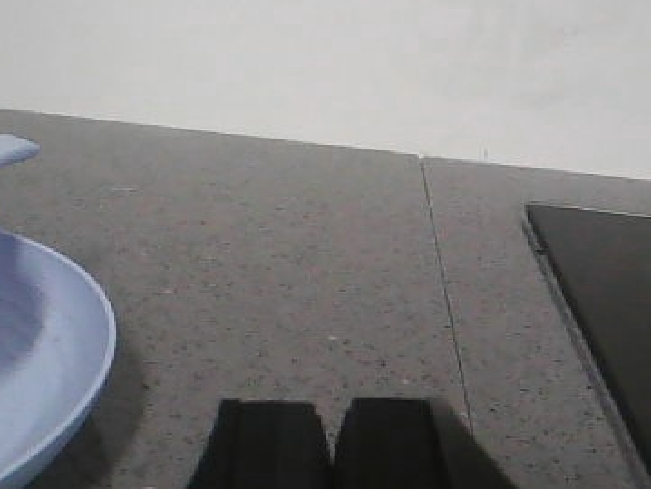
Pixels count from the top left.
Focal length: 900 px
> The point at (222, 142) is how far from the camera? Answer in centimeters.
64.0 cm.
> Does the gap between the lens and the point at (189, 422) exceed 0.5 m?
No.
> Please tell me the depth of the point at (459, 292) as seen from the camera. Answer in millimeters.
448 mm.
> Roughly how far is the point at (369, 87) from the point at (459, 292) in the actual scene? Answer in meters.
0.246 m.
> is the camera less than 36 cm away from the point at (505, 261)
No.
